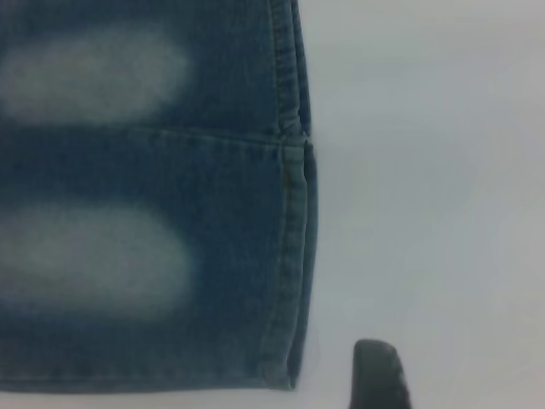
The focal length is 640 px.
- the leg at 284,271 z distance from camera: 44.1 centimeters
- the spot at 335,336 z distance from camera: 42.8 centimeters
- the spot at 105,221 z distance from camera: 47.7 centimeters
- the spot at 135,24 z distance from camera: 54.2 centimeters
